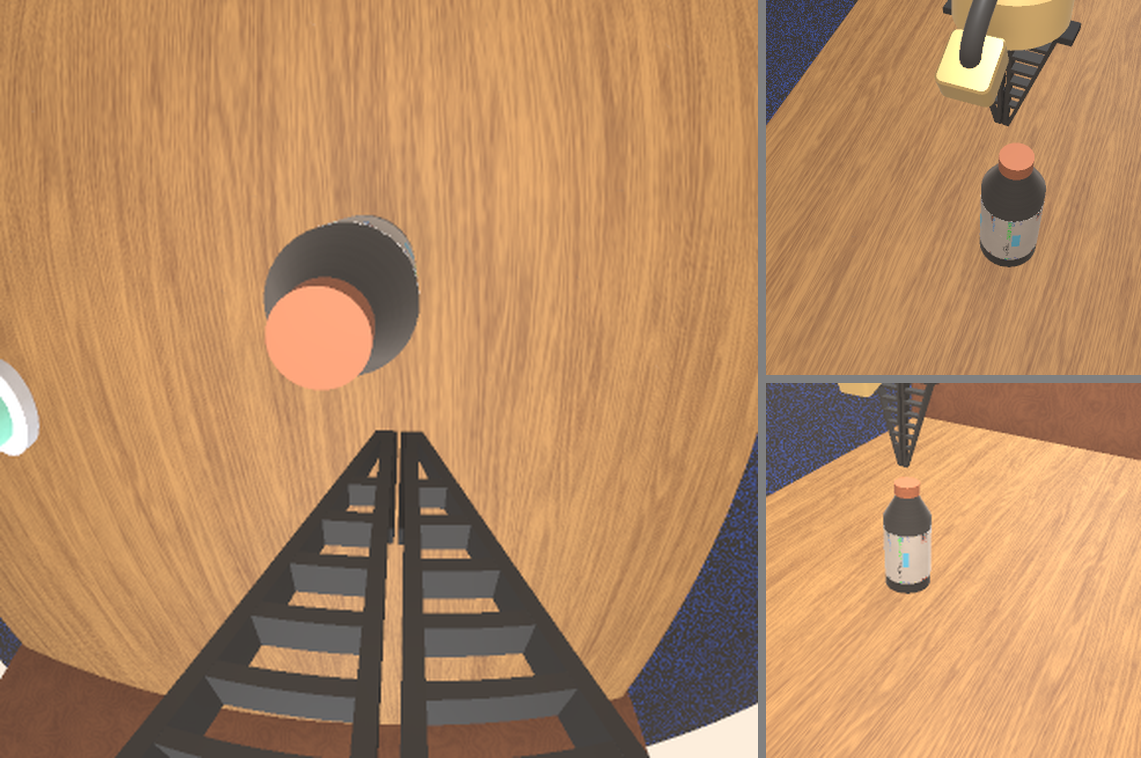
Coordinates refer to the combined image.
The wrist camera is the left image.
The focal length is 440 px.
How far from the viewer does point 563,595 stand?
35.0cm

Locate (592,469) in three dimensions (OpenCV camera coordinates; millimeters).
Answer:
(157, 67, 292)

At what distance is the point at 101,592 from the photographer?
40.2 centimetres

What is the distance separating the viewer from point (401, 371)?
27.1 centimetres

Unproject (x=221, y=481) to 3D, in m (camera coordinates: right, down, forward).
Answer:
(-0.120, 0.077, 0.314)

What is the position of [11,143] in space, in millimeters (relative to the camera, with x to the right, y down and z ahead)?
(-282, -176, 216)

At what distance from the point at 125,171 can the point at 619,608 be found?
567 millimetres

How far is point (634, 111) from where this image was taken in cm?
19.5

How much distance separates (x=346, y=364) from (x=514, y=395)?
0.591ft

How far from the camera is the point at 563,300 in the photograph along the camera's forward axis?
9.68 inches

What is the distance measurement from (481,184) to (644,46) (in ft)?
0.480

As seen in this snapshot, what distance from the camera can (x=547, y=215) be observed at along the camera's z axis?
227 millimetres

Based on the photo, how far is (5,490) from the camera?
353 mm

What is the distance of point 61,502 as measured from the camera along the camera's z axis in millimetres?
346

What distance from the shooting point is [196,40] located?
19.3 centimetres

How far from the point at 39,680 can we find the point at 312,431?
0.772 metres

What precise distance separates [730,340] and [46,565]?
2.394 ft
